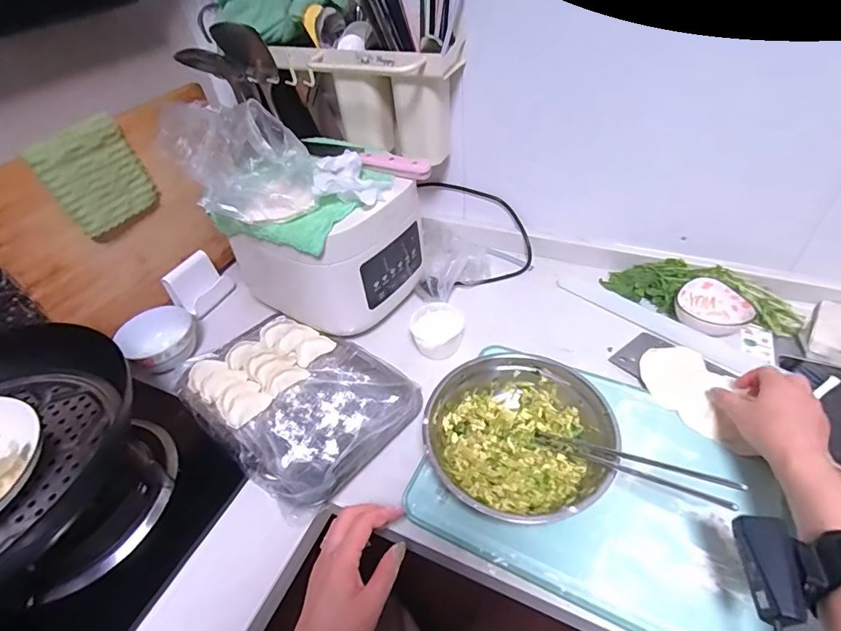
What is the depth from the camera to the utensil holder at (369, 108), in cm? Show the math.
Opposite edges: (270, 50), (466, 41)
Physical size parallel to the image plane ~ 29.6 cm
Apparent size = sqrt((466 - 270)**2 + (50 - 41)**2) = 196 px
Focal length ~ 450 px
Depth = focal length * physical size / apparent size = 450 * 29.6 / 196 = 68.0 cm
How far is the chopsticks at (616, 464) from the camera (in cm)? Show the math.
Opposite edges: (534, 435), (738, 506)
Physical size parallel to the image plane ~ 21.1 cm
Apparent size = sqrt((738 - 534)**2 + (506 - 435)**2) = 216 px
Depth = focal length * physical size / apparent size = 450 * 21.1 / 216 = 44.0 cm
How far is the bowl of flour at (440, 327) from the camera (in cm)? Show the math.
Opposite edges: (436, 302), (436, 360)
Physical size parallel to the image plane ~ 8.4 cm
Apparent size = 360 - 302 = 58 px
Depth = focal length * physical size / apparent size = 450 * 8.4 / 58 = 65.2 cm
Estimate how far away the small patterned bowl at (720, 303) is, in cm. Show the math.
Opposite edges: (674, 308), (754, 308)
Physical size parallel to the image plane ~ 11.2 cm
Apparent size = 754 - 674 = 80 px
Depth = focal length * physical size / apparent size = 450 * 11.2 / 80 = 63.0 cm
